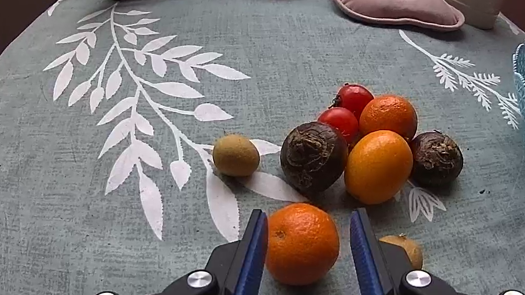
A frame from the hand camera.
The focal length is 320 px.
[INFO] width of the small brown fruit at (x=234, y=155) in scene: 28 millimeters
[INFO] range to the orange at (x=304, y=245): 128 millimeters
